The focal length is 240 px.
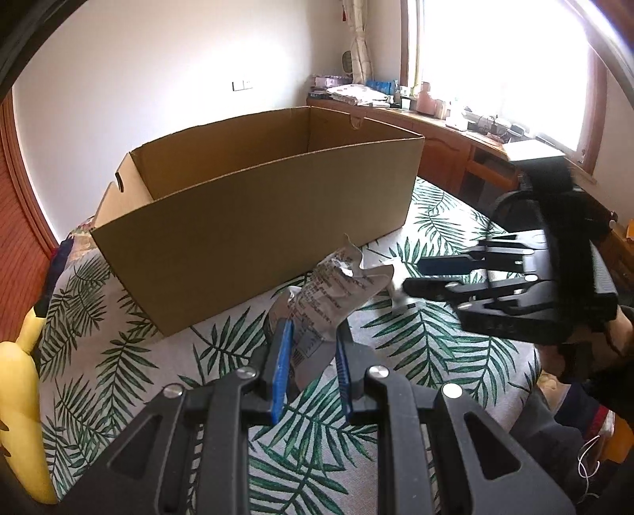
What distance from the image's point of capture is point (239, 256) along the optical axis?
0.18 meters

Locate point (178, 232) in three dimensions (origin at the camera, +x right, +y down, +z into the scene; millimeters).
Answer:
(-87, -20, 138)

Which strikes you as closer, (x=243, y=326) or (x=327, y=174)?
(x=327, y=174)

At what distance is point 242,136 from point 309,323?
1.082 ft

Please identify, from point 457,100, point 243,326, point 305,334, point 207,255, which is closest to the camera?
point 305,334

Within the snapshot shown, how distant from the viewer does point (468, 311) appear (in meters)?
0.12

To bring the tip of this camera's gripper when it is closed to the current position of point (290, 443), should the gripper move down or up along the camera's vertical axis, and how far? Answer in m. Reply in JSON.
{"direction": "down", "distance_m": 0.086}

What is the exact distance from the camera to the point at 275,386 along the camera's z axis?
0.07 metres

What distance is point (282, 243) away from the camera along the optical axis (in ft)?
0.65

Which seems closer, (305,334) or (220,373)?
(305,334)

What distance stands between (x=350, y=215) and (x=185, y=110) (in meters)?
1.92

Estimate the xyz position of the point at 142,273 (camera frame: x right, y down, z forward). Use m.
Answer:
(-0.119, 0.007, 0.136)

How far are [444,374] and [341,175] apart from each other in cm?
18.2

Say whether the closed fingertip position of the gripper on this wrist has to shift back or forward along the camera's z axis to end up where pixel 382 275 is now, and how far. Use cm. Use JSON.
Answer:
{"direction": "back", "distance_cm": 2.1}

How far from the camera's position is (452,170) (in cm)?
111.9

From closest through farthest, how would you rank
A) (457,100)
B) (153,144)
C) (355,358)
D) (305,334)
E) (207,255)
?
(355,358) < (305,334) < (207,255) < (153,144) < (457,100)

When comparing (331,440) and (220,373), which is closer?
(331,440)

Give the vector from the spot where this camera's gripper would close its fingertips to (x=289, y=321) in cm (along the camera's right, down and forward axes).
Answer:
(-1.2, -0.6, -1.3)

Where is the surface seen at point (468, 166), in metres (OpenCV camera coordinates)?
(0.804, -0.506, 1.015)

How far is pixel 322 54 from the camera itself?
64.28 inches

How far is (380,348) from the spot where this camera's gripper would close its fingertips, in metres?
0.08

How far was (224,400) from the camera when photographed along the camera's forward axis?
62mm

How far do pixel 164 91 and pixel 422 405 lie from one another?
207.3 centimetres

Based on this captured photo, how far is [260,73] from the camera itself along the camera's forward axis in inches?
59.52

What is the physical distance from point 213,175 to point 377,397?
0.37m

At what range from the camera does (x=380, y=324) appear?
0.660ft

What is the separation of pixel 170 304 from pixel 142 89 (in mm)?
1938
